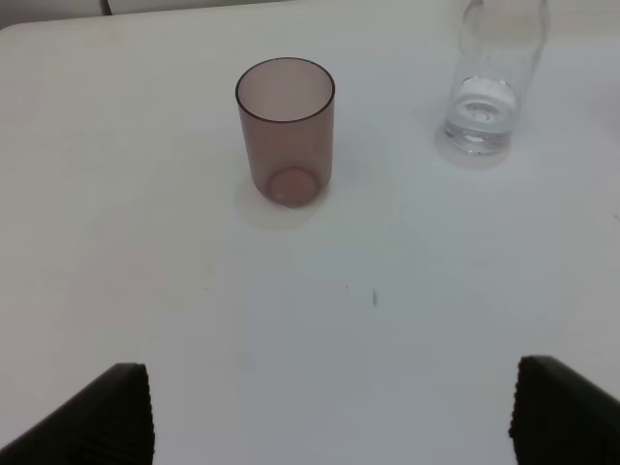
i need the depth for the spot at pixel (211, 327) 16.0 inches
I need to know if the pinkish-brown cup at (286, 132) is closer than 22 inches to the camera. yep
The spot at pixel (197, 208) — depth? 18.7 inches
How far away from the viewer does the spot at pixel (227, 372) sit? 15.2 inches
